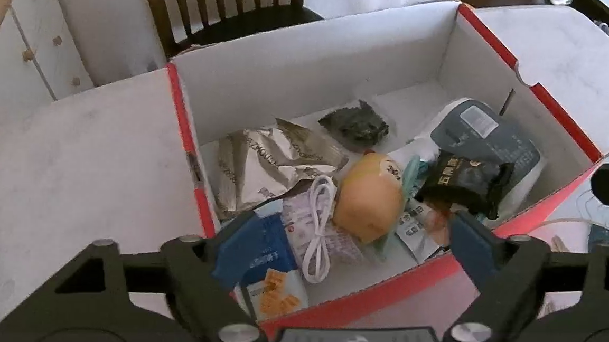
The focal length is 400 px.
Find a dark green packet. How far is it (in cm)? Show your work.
Location: (357, 125)
Opposite edges: (339, 109), (375, 144)
Apparent size = sqrt((375 - 339)^2 + (144 - 109)^2) = 50 px
True size ≈ 4.8 cm
Distance from the camera = focal length * true size / apparent size = 400 * 4.8 / 50 = 38.4 cm
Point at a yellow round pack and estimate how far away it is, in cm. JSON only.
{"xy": [368, 199], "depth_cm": 26.9}
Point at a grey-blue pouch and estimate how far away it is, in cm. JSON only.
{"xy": [487, 136], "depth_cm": 32.8}
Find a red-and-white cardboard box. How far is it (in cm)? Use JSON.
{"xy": [318, 73], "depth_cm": 35.7}
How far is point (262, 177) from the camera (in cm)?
30.1
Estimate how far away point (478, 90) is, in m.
0.380
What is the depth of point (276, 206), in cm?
27.7
